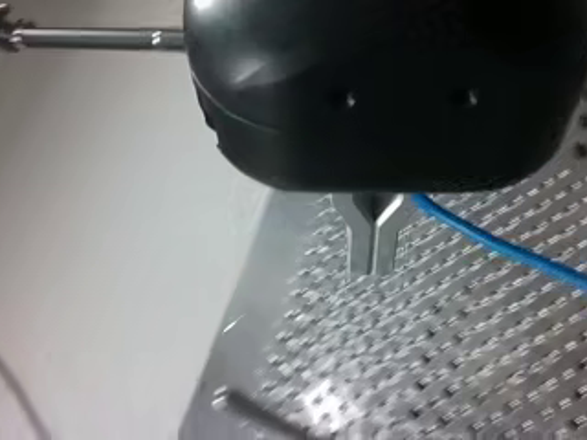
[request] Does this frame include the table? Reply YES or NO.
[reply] YES
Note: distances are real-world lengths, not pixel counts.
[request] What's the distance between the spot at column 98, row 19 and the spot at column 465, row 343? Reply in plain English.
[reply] Approximately 66.1 cm.
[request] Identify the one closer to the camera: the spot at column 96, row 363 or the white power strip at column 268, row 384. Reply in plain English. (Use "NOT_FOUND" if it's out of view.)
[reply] NOT_FOUND
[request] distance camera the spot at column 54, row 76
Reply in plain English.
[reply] Roughly 72.5 cm.
